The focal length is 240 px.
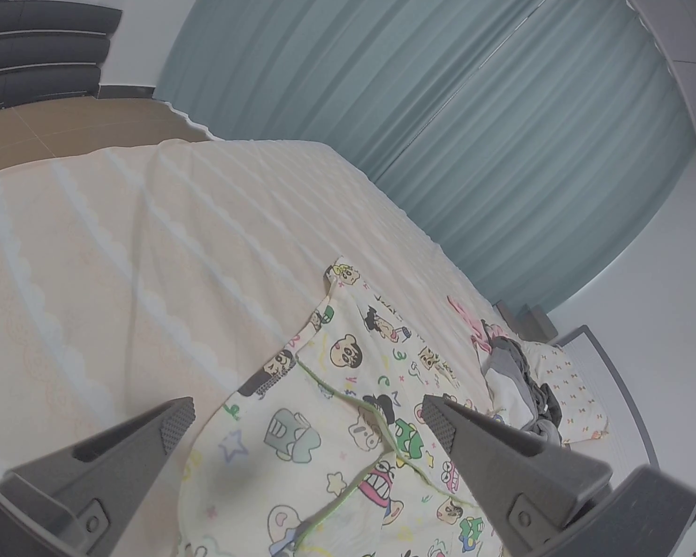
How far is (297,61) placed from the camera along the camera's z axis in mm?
1058

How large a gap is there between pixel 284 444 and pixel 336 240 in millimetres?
352

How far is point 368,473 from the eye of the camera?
7.10 inches

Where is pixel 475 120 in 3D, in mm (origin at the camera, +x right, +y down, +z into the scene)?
(723, -843, 1132)

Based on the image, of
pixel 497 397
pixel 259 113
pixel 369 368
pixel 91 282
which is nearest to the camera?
pixel 91 282

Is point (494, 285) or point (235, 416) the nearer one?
point (235, 416)

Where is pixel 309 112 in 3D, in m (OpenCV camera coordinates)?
(-0.190, -0.947, 1.211)

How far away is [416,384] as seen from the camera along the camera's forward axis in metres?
0.314

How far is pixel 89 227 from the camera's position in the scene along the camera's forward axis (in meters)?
0.135

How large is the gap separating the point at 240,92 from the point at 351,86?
67.1 centimetres

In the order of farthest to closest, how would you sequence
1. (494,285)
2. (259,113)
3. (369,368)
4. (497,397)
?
(494,285), (259,113), (497,397), (369,368)

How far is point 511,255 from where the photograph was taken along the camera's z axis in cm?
150.5

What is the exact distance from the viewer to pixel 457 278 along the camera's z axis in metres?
1.052

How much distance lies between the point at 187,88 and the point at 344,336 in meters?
1.876

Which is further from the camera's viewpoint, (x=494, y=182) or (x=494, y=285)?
(x=494, y=285)

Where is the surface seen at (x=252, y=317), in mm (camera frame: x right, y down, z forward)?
(-88, 37, 213)

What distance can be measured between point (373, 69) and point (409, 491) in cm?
157.4

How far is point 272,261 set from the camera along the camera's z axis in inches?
11.19

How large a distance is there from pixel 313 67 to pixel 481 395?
159.6cm

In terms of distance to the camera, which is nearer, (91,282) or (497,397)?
(91,282)

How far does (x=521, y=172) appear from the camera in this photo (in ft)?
4.050

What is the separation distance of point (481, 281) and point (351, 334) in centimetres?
164.1

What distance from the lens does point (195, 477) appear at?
0.327 ft
